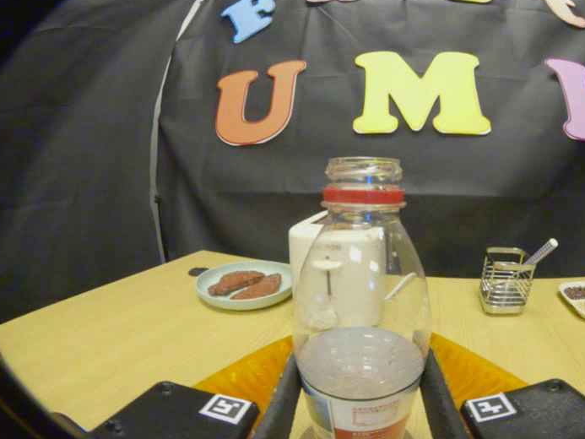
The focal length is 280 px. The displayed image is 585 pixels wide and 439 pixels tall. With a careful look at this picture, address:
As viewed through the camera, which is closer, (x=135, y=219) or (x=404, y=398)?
(x=404, y=398)

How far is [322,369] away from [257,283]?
420 millimetres

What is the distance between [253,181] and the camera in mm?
805

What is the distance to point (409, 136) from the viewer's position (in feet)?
1.929

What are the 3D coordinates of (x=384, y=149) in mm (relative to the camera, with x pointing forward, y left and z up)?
(620, -214, 195)

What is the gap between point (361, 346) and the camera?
91 mm

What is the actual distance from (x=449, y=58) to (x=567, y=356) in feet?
2.549

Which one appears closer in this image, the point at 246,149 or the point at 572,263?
the point at 572,263

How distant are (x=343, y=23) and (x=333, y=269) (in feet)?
3.022

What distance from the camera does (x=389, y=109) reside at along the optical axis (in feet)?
1.992

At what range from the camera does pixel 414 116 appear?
1.897 feet

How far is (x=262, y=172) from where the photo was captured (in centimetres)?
79.1

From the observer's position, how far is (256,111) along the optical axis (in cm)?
80.9

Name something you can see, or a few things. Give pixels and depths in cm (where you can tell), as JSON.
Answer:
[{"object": "white cup", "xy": [336, 272], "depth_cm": 9.9}, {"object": "wire basket", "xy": [506, 279]}, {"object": "wooden table", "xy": [123, 335]}, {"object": "clear bottle", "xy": [361, 310]}, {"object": "plate", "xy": [244, 284], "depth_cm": 51.9}]

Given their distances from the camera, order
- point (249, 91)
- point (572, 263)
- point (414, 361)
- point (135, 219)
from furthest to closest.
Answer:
1. point (135, 219)
2. point (249, 91)
3. point (572, 263)
4. point (414, 361)

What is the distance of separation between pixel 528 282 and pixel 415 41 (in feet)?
2.409

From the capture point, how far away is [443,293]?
1.252 ft

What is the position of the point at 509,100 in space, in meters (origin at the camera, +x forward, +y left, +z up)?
(0.457, -0.499, 0.348)
